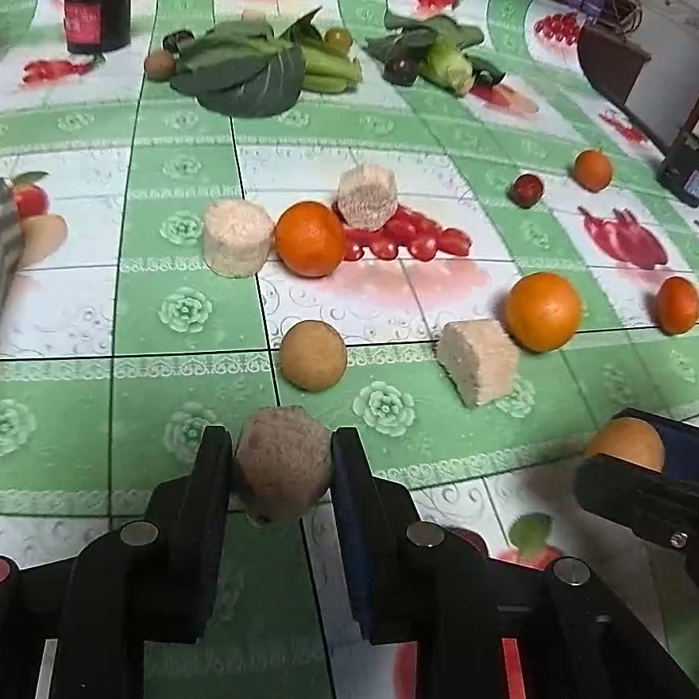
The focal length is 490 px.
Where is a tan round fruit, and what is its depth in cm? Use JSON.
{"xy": [312, 354], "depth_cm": 16.3}
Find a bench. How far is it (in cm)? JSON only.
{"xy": [92, 142], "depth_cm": 25.6}
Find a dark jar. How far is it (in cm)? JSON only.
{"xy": [97, 14], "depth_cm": 31.5}
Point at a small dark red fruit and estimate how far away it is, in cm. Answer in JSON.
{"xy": [524, 190], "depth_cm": 26.1}
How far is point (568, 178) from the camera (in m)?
0.311
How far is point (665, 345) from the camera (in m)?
0.217
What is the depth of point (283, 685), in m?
0.110
